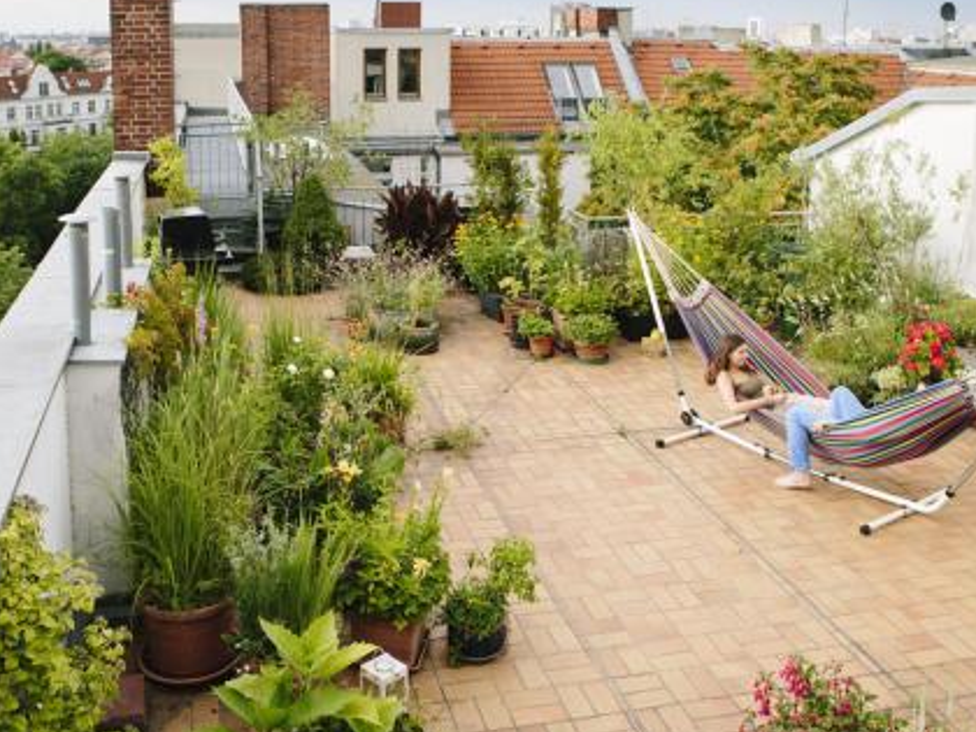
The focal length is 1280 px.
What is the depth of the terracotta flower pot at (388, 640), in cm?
496.1
